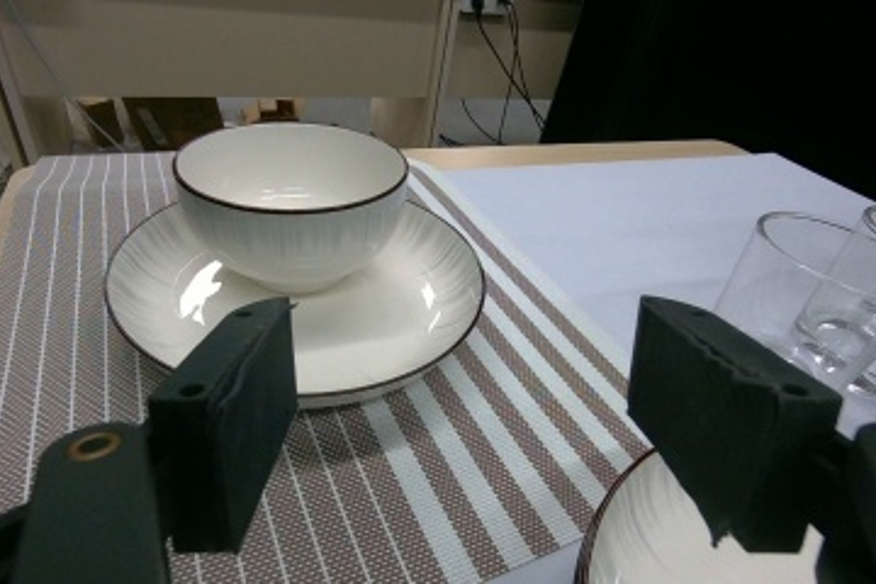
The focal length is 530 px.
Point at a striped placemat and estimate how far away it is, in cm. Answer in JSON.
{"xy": [441, 480], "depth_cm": 21.3}
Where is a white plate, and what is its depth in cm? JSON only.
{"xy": [375, 327], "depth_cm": 27.2}
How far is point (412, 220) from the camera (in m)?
0.322
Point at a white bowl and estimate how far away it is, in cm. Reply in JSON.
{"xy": [290, 188], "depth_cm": 31.0}
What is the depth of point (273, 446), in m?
0.086
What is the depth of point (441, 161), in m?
0.519
